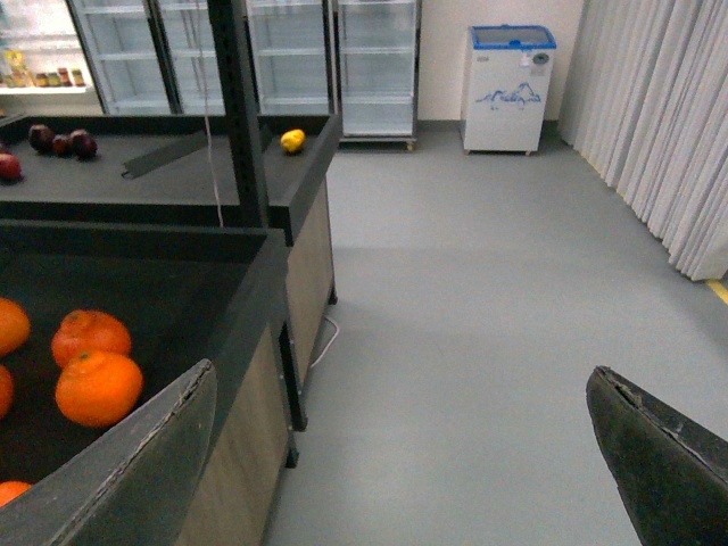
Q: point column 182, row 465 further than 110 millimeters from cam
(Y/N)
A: N.
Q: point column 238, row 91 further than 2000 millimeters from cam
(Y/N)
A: N.
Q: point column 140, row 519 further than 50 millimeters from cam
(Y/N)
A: Y.
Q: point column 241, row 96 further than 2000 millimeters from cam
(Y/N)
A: N.
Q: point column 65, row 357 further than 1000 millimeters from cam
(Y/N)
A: N.
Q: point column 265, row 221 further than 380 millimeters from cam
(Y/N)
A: Y.
